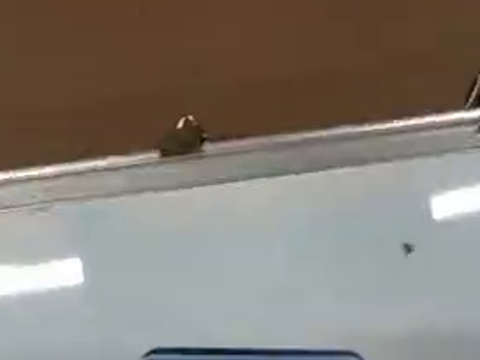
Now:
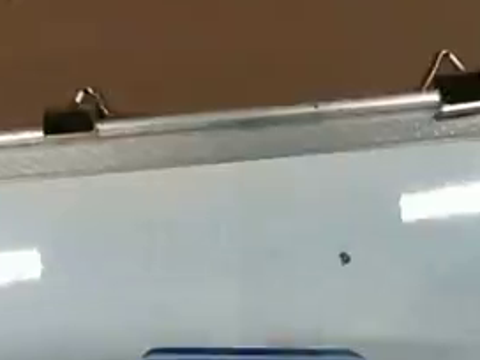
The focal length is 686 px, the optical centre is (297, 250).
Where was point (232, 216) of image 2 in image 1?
[310, 217]
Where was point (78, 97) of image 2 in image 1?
[179, 124]
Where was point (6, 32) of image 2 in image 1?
[116, 71]
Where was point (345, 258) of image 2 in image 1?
[404, 249]
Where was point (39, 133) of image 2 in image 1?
[151, 154]
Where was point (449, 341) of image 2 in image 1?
out of view
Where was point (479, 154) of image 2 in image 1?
out of view
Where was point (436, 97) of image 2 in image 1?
out of view
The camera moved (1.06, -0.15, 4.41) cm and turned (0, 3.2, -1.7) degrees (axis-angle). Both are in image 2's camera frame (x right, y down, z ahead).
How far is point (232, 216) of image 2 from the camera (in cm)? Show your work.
Match in image 1: (310, 217)
Lens distortion: small
With the camera's turn undone = (310, 217) rotated by (0, -3.2, 1.7) degrees = (273, 217)
Parallax in x = 273 - 232 = 41 px
Pixels from centre = 273 - 297 = -24 px
Depth = (focal length × move right - pixels from centre × move ahead) / parallax = (686 × 1.06 - (-24) × 4.41) / 41 = (727.16 - (-105.84)) / 41 = 833 / 41 = 20.3 cm
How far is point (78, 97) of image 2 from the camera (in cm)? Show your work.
Match in image 1: (179, 124)
Lens distortion: small
With the camera's turn undone = (179, 124) rotated by (0, -3.2, 1.7) degrees = (143, 119)
Parallax in x = 143 - 78 = 65 px
Pixels from centre = 143 - 297 = -154 px
Depth = (focal length × move right - pixels from centre × move ahead) / parallax = (686 × 1.06 - (-154) × 4.41) / 65 = (727.16 - (-679.14)) / 65 = 1406.3 / 65 = 21.6 cm
